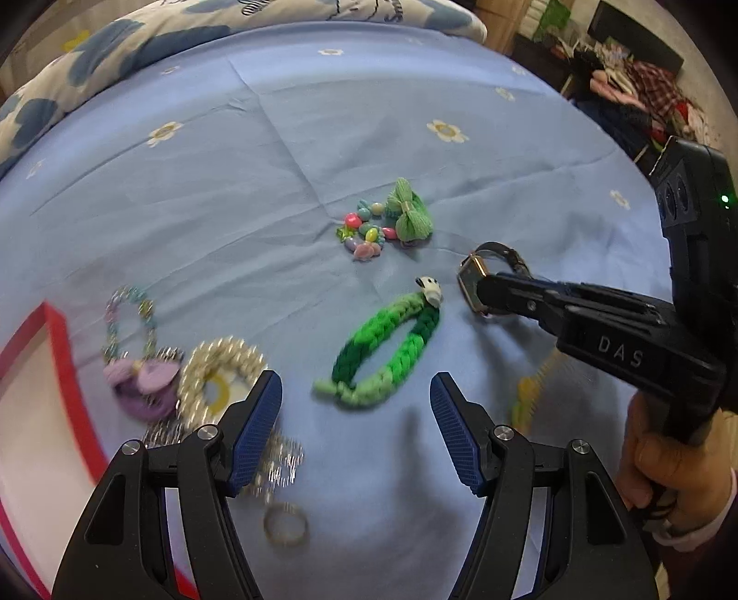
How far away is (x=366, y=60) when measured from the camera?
36.1 cm

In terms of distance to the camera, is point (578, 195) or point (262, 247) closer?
point (262, 247)

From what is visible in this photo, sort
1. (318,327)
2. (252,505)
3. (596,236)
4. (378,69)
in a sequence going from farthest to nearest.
(378,69) > (596,236) > (318,327) > (252,505)

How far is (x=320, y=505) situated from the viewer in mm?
119

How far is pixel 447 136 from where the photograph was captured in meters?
0.27

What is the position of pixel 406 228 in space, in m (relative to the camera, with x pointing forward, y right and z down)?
(0.186, 0.034, -0.052)

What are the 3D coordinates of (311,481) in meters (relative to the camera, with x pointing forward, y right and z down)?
(0.124, -0.023, 0.090)

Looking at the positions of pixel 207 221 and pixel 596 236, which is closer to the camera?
pixel 207 221

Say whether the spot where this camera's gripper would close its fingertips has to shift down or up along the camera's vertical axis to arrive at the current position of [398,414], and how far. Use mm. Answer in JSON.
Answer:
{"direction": "down", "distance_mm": 24}

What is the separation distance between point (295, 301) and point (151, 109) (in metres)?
0.40

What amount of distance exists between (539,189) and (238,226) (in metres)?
0.31

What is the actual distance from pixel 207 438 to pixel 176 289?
12.9cm

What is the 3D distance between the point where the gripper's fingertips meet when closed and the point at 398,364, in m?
0.03

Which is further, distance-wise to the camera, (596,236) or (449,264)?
(596,236)

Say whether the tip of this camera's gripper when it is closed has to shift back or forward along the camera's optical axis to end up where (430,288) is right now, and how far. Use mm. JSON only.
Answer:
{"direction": "forward", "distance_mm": 37}

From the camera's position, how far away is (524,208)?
0.23m

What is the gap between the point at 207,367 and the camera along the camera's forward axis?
0.452ft

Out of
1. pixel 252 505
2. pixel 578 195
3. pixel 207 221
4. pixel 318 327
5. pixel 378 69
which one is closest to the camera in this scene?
pixel 252 505

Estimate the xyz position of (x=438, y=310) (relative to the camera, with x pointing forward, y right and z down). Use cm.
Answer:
(16.9, 5.0, 0.4)

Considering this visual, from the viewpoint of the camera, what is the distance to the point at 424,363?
159 mm

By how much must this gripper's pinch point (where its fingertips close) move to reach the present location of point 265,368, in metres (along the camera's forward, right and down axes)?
(0.009, -0.047, -0.002)

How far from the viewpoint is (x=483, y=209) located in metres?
0.22

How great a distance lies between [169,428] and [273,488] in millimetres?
68

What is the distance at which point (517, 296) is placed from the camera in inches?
5.29

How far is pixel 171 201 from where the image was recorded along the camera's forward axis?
0.19 metres

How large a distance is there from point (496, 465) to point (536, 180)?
0.32 m

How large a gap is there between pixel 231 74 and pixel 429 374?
487mm
